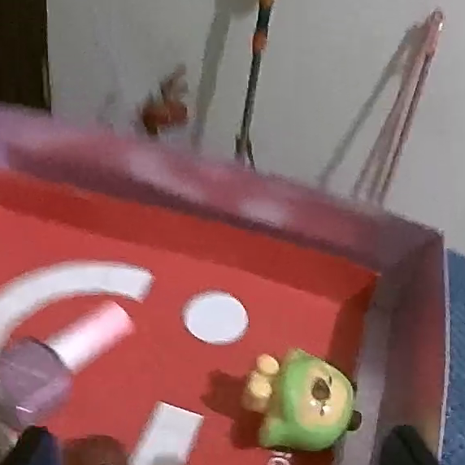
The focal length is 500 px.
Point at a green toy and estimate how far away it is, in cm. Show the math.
Pixel: (303, 396)
Opposite edges: (244, 400), (354, 400)
Span in pixels = 354 − 244 = 110 px
Physical span ≈ 4.7 cm
Depth = focal length × physical span / span in pixels = 500 × 4.7 / 110 = 21.4 cm
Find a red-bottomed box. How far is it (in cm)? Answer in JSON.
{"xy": [413, 323], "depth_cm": 22.4}
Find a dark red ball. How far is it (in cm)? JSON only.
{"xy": [96, 461], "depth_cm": 18.2}
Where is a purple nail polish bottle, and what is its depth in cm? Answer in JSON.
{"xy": [47, 367], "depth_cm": 21.0}
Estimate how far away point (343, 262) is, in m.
0.26
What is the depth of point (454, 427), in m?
0.23
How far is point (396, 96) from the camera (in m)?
1.12
